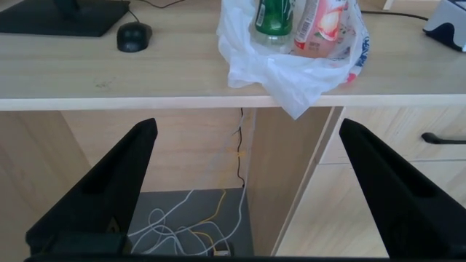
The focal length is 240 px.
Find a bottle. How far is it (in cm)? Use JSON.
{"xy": [316, 37], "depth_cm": 35.6}
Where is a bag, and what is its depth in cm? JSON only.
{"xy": [296, 77], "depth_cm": 27.4}
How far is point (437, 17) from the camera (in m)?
0.476
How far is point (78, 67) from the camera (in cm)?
34.7
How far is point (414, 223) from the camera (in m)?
0.078
